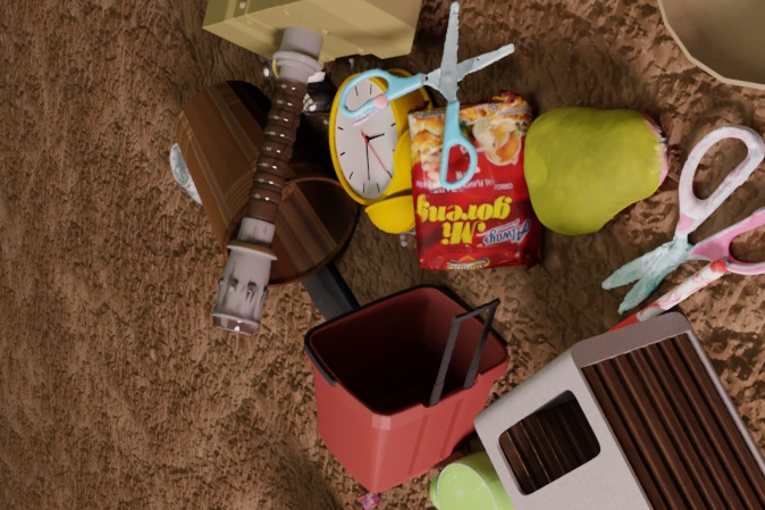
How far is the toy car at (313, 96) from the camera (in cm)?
95.9
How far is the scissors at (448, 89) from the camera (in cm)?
75.5
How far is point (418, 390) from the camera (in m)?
0.774
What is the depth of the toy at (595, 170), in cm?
70.4
